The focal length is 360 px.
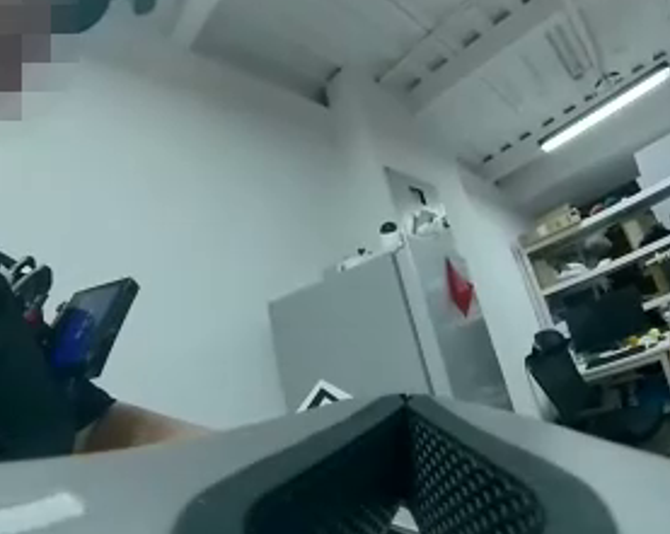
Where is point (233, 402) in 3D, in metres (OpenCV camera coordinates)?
(-0.318, 0.414, 1.131)

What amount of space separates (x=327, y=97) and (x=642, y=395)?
9.567 feet

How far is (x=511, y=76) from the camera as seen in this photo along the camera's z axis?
219.1cm

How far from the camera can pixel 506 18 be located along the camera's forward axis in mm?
1678

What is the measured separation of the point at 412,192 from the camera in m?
1.84

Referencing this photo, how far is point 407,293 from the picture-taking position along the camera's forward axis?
35.14 inches

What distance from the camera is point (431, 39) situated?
71.29 inches

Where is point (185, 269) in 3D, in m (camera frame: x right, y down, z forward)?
(-0.488, 0.013, 1.203)

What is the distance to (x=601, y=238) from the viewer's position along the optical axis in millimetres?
3070

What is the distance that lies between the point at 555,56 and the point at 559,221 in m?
1.32

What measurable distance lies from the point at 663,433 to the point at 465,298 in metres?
2.37

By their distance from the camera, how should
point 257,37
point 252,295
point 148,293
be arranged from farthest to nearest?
point 257,37, point 252,295, point 148,293

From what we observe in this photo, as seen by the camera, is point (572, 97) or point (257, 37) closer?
point (257, 37)

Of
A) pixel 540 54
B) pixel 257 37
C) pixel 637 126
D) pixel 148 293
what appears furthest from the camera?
pixel 637 126

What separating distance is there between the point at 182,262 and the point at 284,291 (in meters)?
0.38

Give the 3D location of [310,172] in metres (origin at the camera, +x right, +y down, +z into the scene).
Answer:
(-0.124, -0.448, 1.740)

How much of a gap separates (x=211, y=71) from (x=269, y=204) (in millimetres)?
715

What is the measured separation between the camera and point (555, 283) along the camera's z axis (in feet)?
8.95

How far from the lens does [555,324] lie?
2.69 metres

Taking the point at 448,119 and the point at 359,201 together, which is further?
the point at 448,119

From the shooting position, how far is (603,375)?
1.99m

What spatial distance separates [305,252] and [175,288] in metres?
0.55
